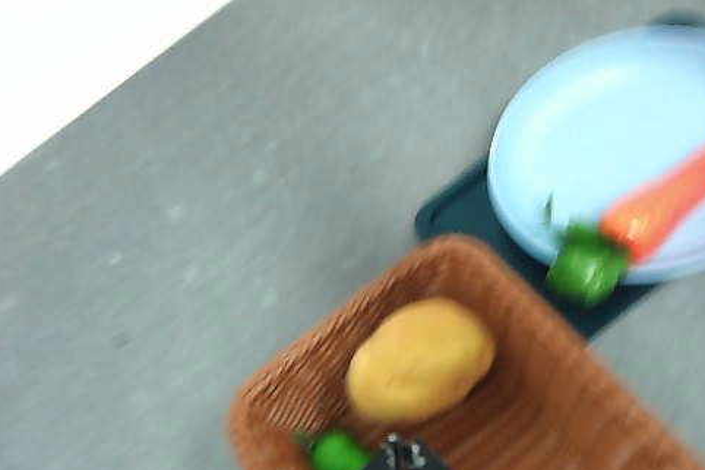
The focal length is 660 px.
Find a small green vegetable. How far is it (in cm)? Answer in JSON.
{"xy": [337, 454], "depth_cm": 40.6}
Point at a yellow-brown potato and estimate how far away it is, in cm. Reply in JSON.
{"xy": [427, 355], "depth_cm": 38.7}
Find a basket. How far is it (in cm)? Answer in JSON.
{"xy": [550, 439], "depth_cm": 40.7}
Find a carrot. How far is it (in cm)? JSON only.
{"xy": [642, 220], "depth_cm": 41.9}
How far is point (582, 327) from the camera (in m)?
0.439
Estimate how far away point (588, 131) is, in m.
0.507
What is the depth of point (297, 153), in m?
0.590
